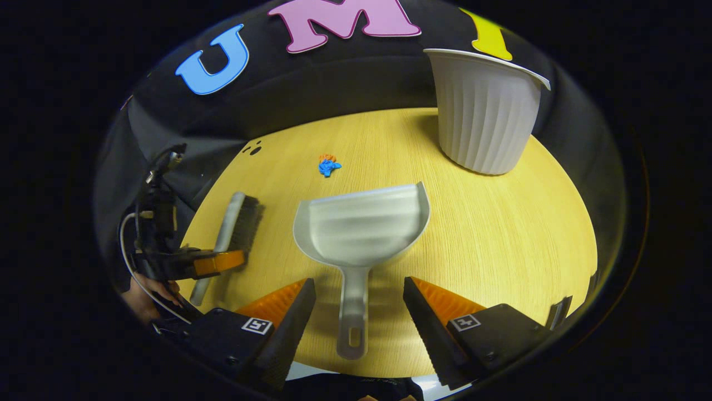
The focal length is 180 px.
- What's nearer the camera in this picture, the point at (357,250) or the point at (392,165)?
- the point at (357,250)
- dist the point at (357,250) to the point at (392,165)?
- ~0.198 m
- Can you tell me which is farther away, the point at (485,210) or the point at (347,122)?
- the point at (347,122)
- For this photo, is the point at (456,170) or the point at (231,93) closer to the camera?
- the point at (456,170)
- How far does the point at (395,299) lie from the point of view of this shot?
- ~0.182 m
